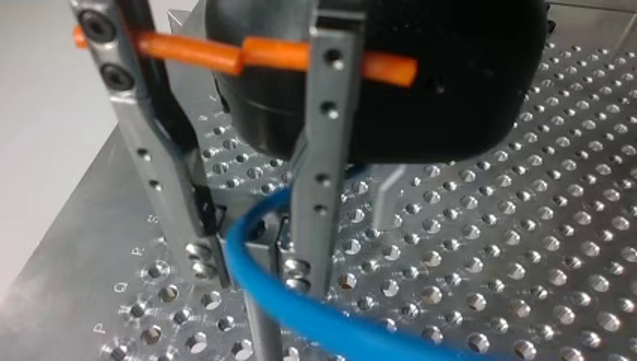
In this picture, how far from the camera is the spot at pixel (586, 21)? No need to be exact. Say it as you would aloud.

Three hundred eighty-one millimetres

Can you tell me whether the spot at pixel (188, 74) or the spot at pixel (505, 221) is closer to the camera?

The spot at pixel (505, 221)

Let me know whether the spot at pixel (448, 269) is farther from the camera than 390 millimetres.

No

Between the spot at pixel (612, 292) and the spot at pixel (241, 142), which is nearer the lens?

The spot at pixel (612, 292)

What depth would a depth sensor at the camera report for the spot at pixel (475, 300)? No need to be exact. Say it as you would aloud.

Two hundred fifteen millimetres

Kindly provide the distance between the spot at pixel (241, 142) and the spot at pixel (448, 269). No need to be exact. Say it as you would aloud.

One hundred forty-one millimetres

